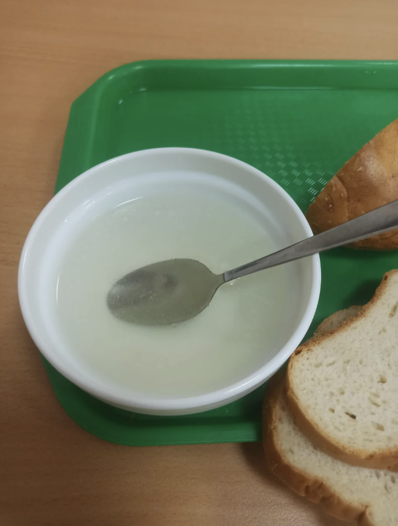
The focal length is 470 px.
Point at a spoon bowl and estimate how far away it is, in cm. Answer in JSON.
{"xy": [163, 292], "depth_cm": 27.2}
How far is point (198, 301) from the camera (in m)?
0.27
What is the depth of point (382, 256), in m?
0.33
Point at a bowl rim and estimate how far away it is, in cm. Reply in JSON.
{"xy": [180, 401], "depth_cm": 21.5}
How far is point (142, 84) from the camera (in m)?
0.40
